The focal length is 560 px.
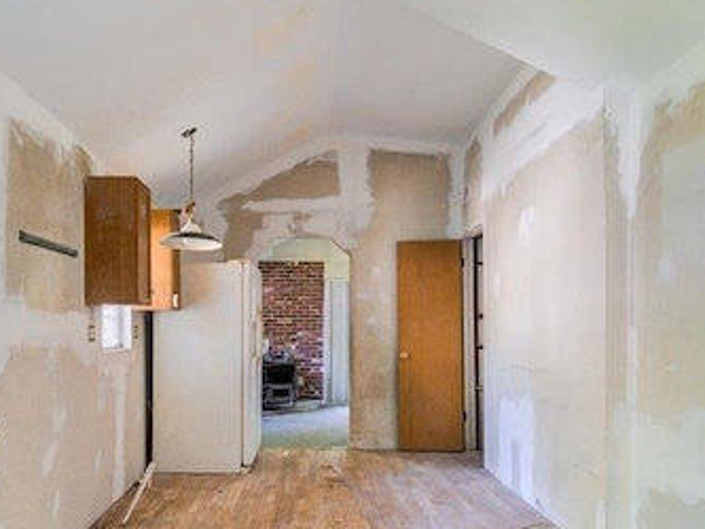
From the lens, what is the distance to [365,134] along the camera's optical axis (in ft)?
19.3

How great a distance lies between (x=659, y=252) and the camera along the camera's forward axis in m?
2.70

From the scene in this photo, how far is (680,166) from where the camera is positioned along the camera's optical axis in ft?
8.49

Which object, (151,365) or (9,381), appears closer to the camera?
(9,381)

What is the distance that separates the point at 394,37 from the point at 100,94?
5.90ft

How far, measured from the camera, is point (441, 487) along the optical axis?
14.2ft

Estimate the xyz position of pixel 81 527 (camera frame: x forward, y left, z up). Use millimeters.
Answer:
(3222, 1627, -1589)

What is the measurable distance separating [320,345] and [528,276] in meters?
5.53

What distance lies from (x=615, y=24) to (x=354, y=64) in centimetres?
197

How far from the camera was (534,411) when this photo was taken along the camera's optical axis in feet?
12.8

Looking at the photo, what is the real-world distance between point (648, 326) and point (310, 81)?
9.49 feet

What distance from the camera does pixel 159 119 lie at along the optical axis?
12.2 feet

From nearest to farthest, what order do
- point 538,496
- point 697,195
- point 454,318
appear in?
point 697,195 < point 538,496 < point 454,318

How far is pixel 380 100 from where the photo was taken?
488cm

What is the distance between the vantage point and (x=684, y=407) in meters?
2.46

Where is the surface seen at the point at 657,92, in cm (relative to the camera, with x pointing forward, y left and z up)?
(279, -145, 80)

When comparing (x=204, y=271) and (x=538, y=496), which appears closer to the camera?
(x=538, y=496)

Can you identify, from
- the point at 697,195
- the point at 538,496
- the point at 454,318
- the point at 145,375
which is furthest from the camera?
the point at 454,318

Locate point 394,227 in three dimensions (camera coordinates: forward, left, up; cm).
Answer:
(593, -44, 36)

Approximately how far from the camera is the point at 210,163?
5019 millimetres

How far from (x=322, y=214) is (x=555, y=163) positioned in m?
2.74

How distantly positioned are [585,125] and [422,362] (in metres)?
2.95
